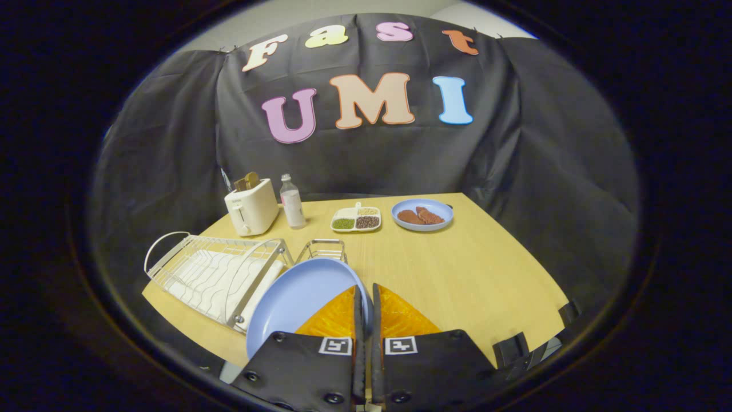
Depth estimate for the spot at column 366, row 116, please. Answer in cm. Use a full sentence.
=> Looking through the camera, the spot at column 366, row 116 is about 70.6 cm away.
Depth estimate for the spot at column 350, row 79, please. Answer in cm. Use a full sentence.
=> Looking through the camera, the spot at column 350, row 79 is about 62.3 cm away.
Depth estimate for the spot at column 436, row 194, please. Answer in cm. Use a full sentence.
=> Looking through the camera, the spot at column 436, row 194 is about 73.7 cm away.
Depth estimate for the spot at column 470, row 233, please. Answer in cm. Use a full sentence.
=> Looking through the camera, the spot at column 470, row 233 is about 46.2 cm away.
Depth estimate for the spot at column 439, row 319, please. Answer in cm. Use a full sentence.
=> Looking through the camera, the spot at column 439, row 319 is about 25.7 cm away.
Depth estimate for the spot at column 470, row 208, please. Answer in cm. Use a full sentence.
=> Looking through the camera, the spot at column 470, row 208 is about 58.8 cm away.
